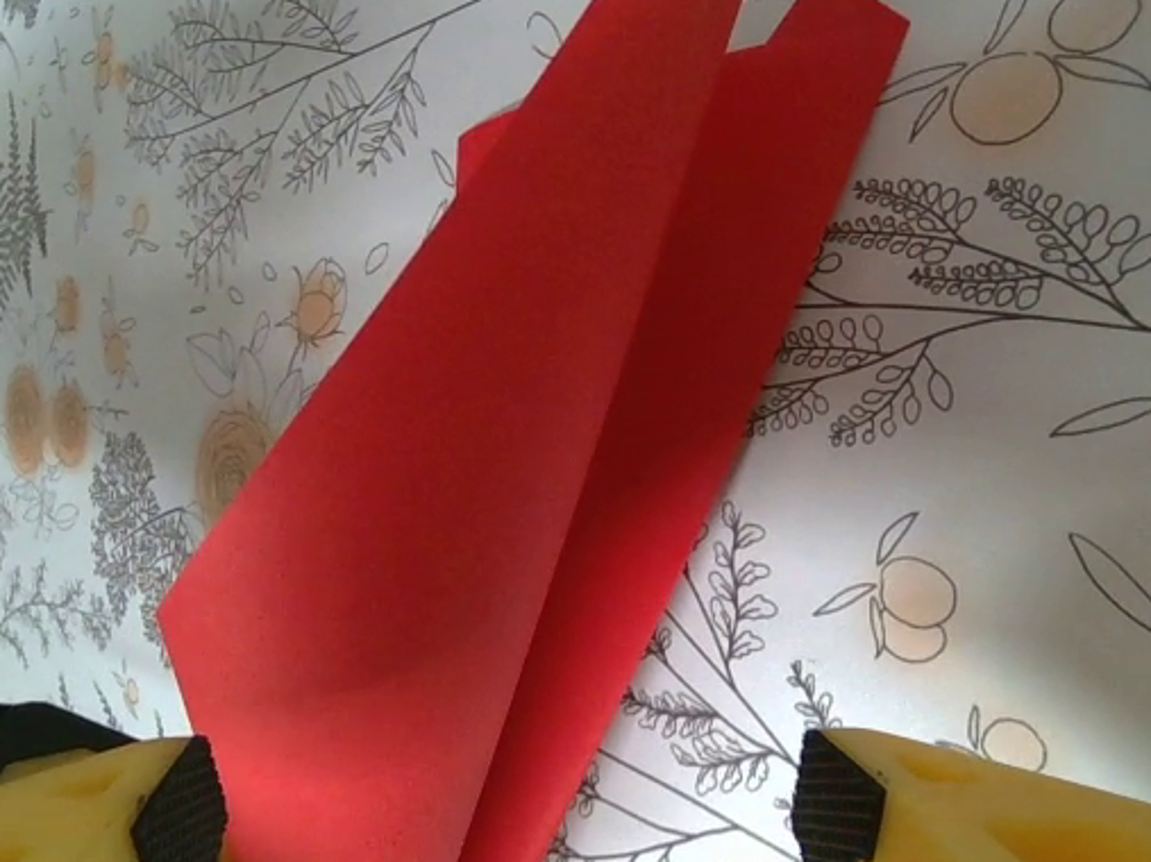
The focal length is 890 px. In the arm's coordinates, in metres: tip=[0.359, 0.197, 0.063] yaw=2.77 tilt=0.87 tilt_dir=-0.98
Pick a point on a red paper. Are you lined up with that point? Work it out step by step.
Red paper: pixel (489, 488)
Spot straight below the gripper: (741, 682)
Gap right in the image ≈ 0.000 m
Gap up in the image ≈ 0.030 m
Image right, in the arm's axes = (cos(yaw), sin(yaw)) = (cos(2.77), sin(2.77)) = (-0.932, 0.363)
Image up, in the arm's axes = (-sin(yaw), cos(yaw)) = (-0.363, -0.932)
Move = gap right × image right + gap up × image up = 0.000 × (-0.932, 0.363) + 0.030 × (-0.363, -0.932) = (-0.011, -0.028) m
New position = tip + move = (0.359, 0.197) + (-0.011, -0.028) = (0.348, 0.169) m
Length of the move = √((-0.011)² + (-0.028)²) = 0.030 m
Lined up (within 0.02 m)? 0.030 ≥ 0.02, so no
